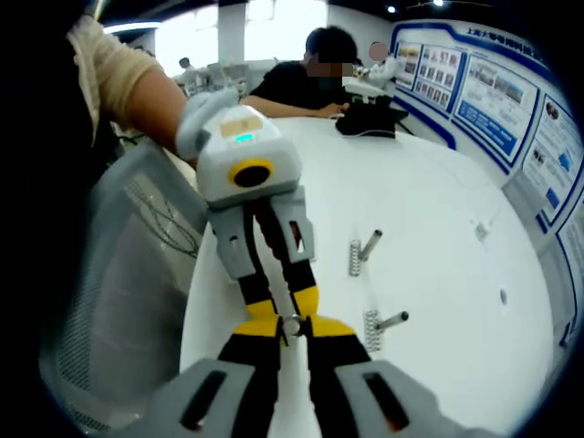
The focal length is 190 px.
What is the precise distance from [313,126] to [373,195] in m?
0.346

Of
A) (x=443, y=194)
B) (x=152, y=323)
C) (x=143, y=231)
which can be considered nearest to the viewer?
(x=152, y=323)

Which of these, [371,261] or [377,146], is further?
[377,146]

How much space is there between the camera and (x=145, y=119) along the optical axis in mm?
169

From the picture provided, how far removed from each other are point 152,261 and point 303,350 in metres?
0.236

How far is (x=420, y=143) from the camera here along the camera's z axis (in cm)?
59.5

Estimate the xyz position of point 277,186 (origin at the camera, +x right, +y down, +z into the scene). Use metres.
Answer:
(-0.013, -0.030, 0.145)

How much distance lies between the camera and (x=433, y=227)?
31.2 centimetres

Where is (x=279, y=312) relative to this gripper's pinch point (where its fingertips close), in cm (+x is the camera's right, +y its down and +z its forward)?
(-2.2, 4.0, 8.3)

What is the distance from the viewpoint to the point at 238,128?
0.331 ft

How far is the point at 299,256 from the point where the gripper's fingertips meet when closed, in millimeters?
45

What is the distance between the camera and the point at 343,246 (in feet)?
0.899

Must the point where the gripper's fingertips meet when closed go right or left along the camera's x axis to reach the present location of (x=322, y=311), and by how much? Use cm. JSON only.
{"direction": "right", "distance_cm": 2.9}

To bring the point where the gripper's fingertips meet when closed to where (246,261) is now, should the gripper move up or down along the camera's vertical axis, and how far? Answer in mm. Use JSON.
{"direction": "up", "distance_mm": 34}

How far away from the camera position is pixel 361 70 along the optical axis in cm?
180.4

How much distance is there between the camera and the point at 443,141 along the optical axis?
1.918 meters

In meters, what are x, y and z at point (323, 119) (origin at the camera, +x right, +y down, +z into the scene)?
(0.102, -0.379, 0.609)

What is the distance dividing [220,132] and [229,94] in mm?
38

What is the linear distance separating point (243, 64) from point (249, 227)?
14.493 ft

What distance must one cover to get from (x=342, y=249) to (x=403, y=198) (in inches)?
8.05

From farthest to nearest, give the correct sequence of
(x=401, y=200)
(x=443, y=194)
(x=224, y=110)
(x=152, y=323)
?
(x=443, y=194), (x=401, y=200), (x=152, y=323), (x=224, y=110)

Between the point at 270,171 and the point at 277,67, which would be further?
the point at 277,67

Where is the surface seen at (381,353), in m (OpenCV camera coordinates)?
(0.105, 0.154, 0.177)

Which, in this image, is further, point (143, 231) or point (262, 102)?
point (262, 102)

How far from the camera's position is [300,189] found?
16.4 cm

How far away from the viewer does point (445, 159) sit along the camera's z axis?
550mm

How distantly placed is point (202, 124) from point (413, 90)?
12.656ft
